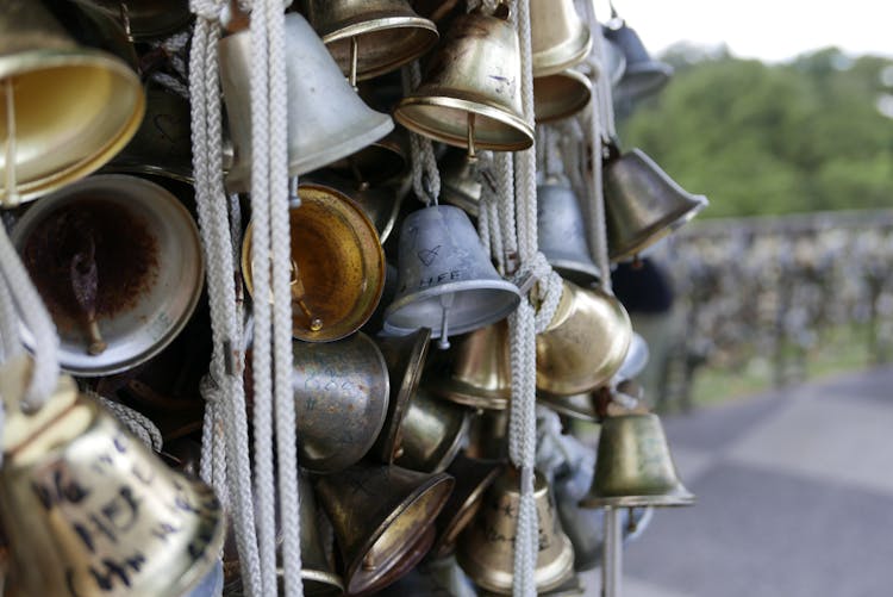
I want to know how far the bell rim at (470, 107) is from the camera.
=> 599 mm
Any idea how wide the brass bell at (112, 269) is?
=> 86 mm
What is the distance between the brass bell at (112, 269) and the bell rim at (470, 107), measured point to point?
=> 183 mm
